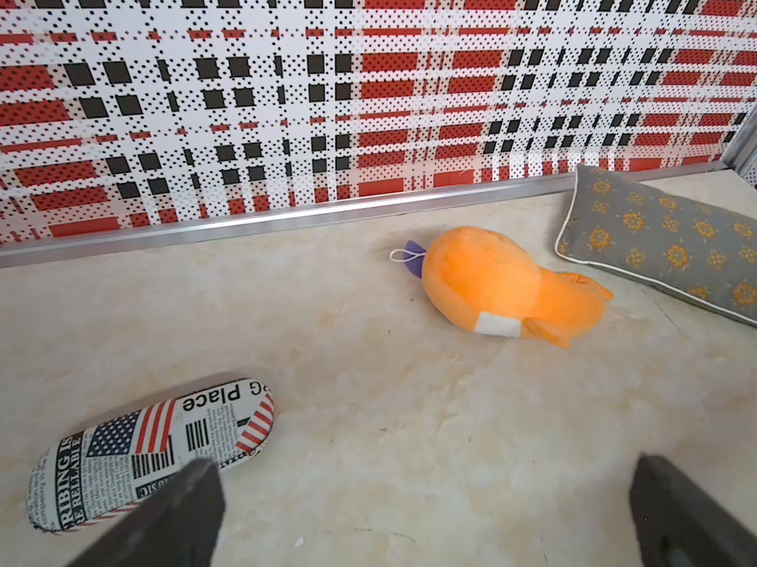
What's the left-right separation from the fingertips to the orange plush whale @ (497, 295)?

69 millimetres right.

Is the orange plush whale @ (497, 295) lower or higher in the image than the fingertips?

Higher.

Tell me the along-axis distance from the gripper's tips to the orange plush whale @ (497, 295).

280 millimetres.

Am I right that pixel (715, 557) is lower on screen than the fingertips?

Yes.

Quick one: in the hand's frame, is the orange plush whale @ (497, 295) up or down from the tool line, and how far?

147 millimetres down.

